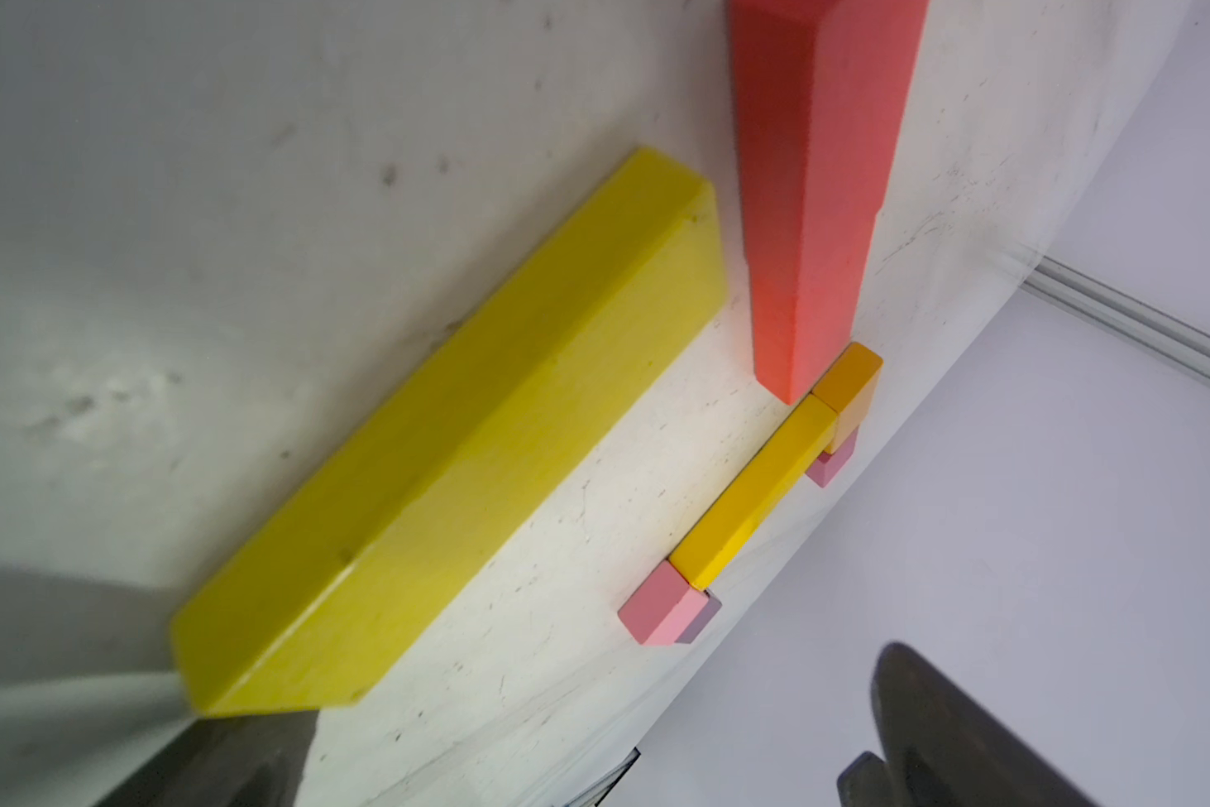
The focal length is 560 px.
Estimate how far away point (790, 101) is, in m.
0.082
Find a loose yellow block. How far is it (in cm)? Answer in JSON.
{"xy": [441, 455], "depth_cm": 7.0}
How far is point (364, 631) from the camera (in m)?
0.078
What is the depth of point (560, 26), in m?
0.063
